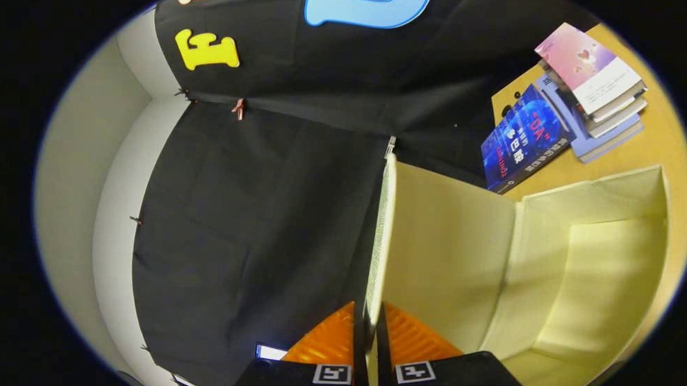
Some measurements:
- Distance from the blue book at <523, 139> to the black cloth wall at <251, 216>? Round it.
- ~83 centimetres.
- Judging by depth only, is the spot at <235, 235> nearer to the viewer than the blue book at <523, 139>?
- Nope.
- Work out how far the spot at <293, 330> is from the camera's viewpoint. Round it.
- ~67 centimetres.
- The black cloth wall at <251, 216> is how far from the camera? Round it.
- ~77 centimetres.
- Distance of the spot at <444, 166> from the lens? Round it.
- ~78 centimetres.
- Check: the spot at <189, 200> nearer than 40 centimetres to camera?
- Nope.
